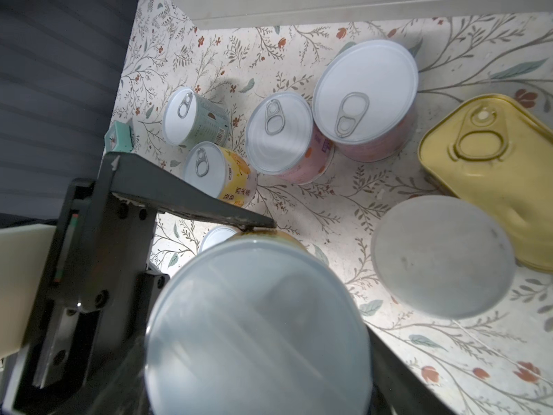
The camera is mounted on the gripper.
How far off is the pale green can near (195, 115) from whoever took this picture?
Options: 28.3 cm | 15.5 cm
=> 28.3 cm
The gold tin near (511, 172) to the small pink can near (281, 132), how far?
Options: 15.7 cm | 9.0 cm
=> 15.7 cm
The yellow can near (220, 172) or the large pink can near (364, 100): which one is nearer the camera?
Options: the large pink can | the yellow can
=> the large pink can
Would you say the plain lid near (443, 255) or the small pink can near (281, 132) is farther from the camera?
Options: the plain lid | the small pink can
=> the small pink can
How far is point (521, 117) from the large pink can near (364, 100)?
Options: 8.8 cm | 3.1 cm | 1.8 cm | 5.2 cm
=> 8.8 cm
